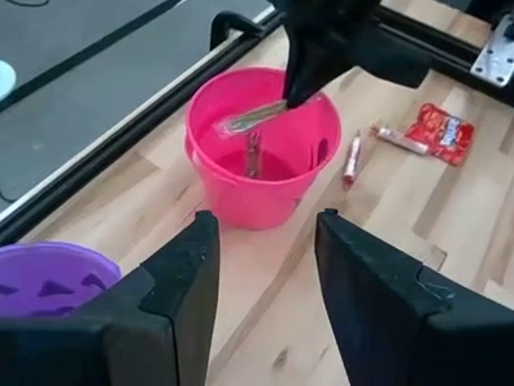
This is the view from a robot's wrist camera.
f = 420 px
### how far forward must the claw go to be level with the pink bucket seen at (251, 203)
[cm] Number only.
25.6

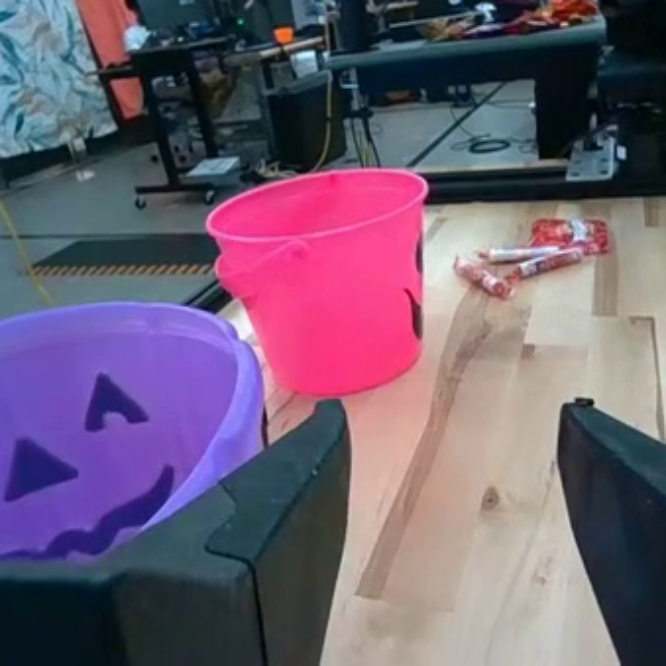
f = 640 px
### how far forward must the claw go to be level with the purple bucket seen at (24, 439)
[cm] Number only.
12.7

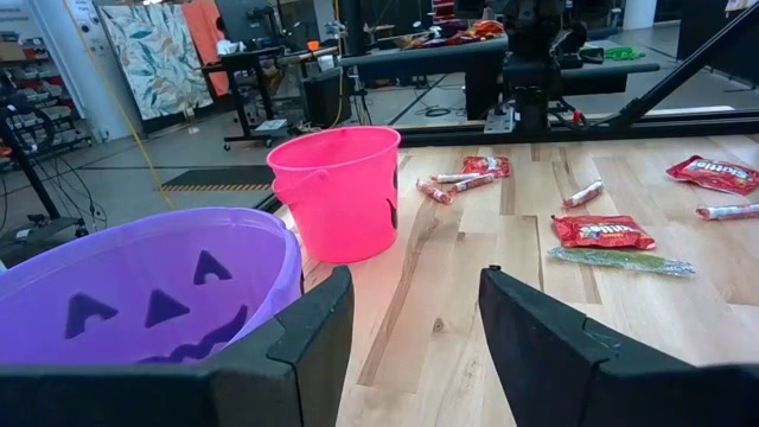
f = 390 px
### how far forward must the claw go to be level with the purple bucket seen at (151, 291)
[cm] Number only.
12.5

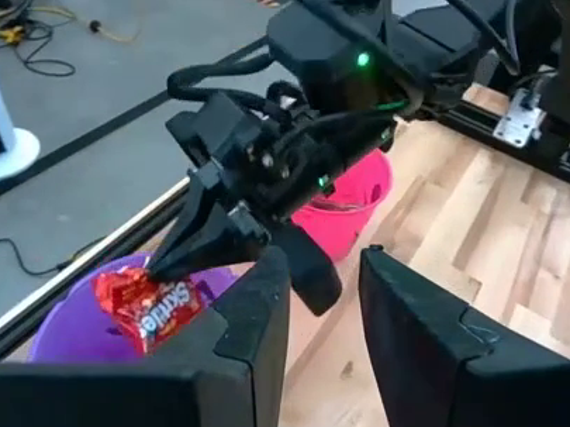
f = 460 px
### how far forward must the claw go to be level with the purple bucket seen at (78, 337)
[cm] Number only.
21.1

